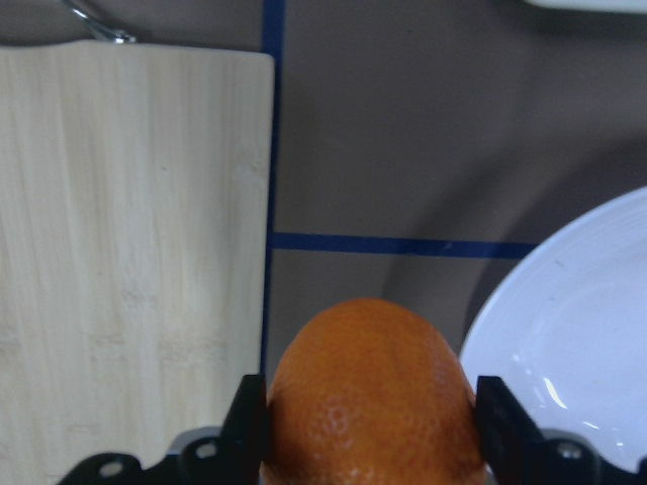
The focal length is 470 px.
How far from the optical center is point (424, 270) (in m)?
0.267

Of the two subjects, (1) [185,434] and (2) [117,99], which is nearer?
(1) [185,434]

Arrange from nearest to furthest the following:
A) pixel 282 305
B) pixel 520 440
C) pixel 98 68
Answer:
pixel 520 440 → pixel 98 68 → pixel 282 305

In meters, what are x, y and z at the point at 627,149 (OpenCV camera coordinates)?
(0.155, -0.049, 0.241)

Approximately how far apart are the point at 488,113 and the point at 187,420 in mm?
251

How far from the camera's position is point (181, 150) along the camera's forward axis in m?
0.225

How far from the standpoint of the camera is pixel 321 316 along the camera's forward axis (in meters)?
0.167

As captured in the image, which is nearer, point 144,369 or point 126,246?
point 126,246

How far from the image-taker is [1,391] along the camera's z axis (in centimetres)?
27.8

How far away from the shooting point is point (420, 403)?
13.2cm

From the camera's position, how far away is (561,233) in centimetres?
22.4

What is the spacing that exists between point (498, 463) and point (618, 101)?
205mm

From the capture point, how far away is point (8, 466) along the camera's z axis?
0.303 meters

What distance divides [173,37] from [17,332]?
184 mm

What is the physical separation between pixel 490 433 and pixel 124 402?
23.7 cm

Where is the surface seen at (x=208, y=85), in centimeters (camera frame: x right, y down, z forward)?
(-5.4, -7.3, 21.5)

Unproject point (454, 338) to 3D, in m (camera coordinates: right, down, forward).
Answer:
(0.079, 0.058, 0.287)

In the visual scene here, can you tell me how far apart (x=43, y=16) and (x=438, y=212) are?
208 mm

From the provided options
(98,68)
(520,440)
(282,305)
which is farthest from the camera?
(282,305)

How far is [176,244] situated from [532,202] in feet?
0.623

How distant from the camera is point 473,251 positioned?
262 millimetres

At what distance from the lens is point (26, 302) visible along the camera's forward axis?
255 mm
